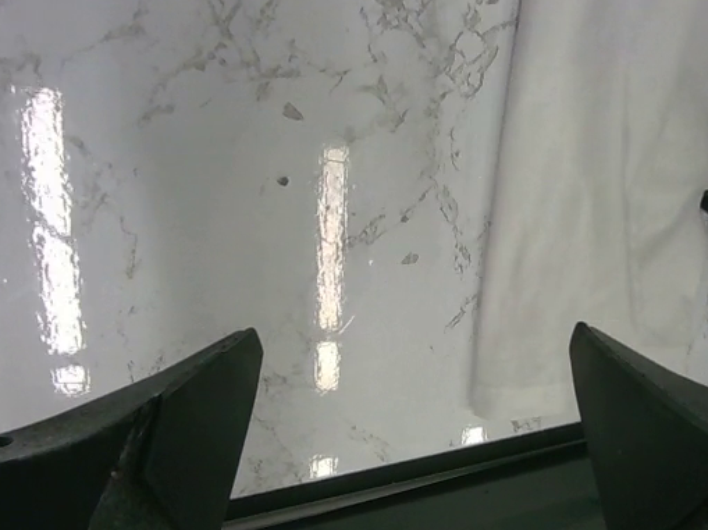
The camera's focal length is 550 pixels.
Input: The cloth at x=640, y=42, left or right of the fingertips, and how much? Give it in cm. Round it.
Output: 14 cm right
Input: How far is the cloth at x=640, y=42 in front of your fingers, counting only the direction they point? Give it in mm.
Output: 250 mm
